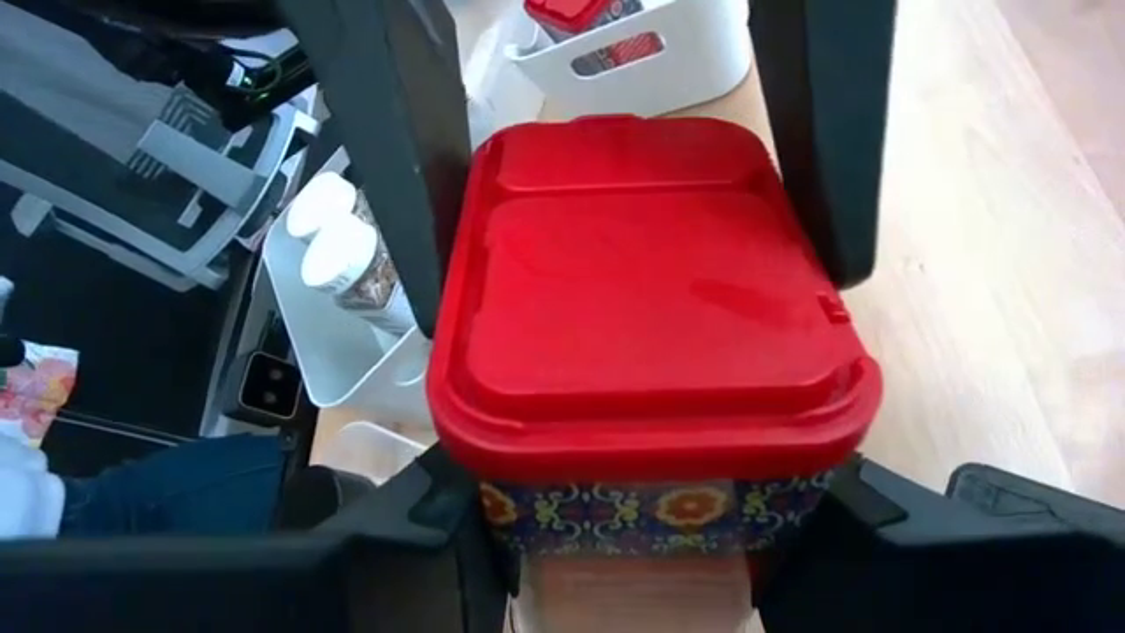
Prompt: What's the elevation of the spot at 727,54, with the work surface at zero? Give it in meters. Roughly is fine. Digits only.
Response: 0.03

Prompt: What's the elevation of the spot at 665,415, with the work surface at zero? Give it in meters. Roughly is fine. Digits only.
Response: 0.22

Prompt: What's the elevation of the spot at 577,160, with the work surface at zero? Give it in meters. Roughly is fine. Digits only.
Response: 0.21

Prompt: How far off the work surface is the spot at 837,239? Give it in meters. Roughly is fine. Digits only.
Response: 0.20

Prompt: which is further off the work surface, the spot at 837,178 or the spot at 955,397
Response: spot at 837,178

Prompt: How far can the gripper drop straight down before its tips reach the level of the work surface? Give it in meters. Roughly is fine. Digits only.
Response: 0.17

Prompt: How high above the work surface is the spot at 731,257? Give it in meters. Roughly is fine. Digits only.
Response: 0.21

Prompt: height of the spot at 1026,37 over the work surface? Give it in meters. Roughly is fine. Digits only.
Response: 0.00

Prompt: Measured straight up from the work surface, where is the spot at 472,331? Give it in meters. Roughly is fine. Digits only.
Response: 0.23

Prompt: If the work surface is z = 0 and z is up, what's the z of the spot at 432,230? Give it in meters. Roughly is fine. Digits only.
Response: 0.22

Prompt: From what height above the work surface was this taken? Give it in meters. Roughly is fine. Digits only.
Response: 0.27

